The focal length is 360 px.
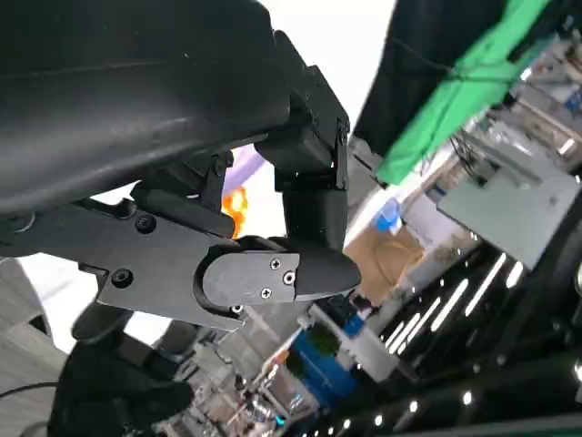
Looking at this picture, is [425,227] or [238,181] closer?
[238,181]

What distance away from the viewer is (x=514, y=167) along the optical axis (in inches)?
50.30

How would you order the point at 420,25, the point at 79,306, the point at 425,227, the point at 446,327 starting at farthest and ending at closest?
the point at 425,227
the point at 446,327
the point at 420,25
the point at 79,306

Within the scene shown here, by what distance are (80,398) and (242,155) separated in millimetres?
292

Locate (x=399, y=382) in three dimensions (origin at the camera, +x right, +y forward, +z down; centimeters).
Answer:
(156.0, 535.4, 245.9)

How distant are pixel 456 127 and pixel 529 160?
0.47 metres

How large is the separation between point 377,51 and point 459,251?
647.5 centimetres

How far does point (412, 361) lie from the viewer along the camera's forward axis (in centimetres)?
557.9

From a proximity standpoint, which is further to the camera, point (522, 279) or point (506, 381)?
point (522, 279)

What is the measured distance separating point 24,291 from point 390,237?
1.39 m

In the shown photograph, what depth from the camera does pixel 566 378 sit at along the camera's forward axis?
3.05 meters

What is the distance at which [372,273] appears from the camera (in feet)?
4.52

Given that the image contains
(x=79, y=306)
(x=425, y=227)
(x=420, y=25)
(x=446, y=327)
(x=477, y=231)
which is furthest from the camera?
(x=425, y=227)

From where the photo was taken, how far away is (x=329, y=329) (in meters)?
5.98

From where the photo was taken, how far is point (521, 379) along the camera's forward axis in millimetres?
3392

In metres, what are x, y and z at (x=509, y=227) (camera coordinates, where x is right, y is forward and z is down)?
(0.697, 1.159, 0.024)

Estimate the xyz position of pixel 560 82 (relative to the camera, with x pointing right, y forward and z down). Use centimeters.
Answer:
(412.6, 551.4, -215.0)

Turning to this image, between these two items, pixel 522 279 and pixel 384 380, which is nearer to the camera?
pixel 522 279

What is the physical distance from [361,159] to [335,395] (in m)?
5.72

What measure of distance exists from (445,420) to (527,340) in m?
1.32

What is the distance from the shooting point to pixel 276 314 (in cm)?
407.9

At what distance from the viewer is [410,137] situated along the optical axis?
2.721ft

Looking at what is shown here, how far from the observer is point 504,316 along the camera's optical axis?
4.46m
